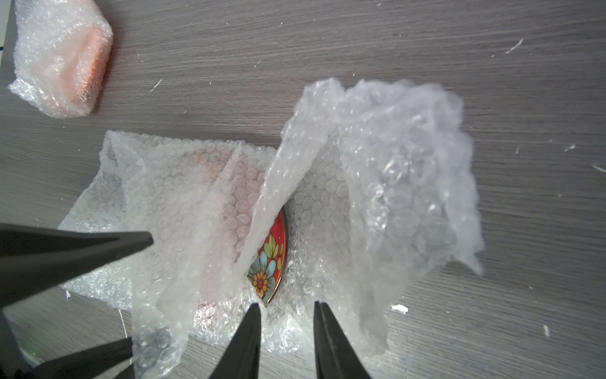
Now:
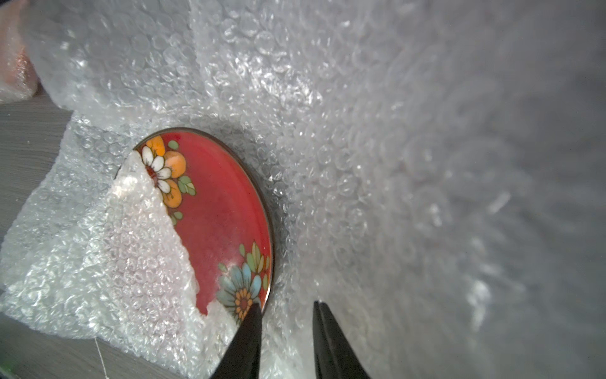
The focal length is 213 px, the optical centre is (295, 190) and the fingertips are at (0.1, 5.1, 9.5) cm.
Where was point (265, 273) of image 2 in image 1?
[279, 257]
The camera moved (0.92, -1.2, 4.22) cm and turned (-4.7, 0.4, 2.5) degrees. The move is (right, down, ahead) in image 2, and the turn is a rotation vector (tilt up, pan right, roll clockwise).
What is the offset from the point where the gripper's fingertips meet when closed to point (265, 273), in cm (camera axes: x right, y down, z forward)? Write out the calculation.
Same point in image 1: (279, 257)
Lens distortion: small
Without the rotation = (279, 257) rotated by (4.7, -0.4, -2.5) degrees = (280, 239)
Disparity in y = 239 - 273 = -34 px
Pixels from centre = 239 - 190 = 49 px
Depth = (focal length * move down - pixels from centre * move ahead) / disparity = (213 * (-1.2) - 49 * 4.22) / (-34) = (-255.6 - 206.78) / (-34) = -462.38 / (-34) = 13.6 cm
Right of the camera: about -1.9 cm
Down from the camera: about 5.0 cm
From the fingertips = (right, down, depth) - fingertips = (-1.9, 5.0, 13.6) - (0.1, 5.1, 9.5) = (-2.0, -0.1, 4.1) cm
Between the fingers? no
